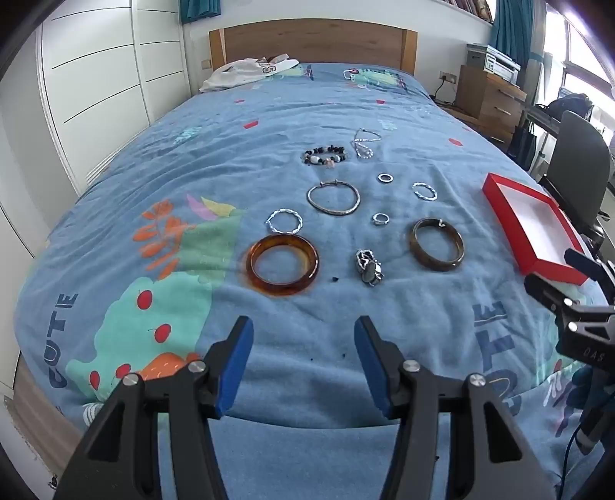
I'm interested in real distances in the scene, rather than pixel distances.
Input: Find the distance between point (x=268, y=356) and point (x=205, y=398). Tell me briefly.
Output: I get 119 mm.
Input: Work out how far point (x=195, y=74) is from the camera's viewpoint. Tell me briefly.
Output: Looks like 1362 mm.
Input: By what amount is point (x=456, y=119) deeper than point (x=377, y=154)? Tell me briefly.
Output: The gap is 376 mm.
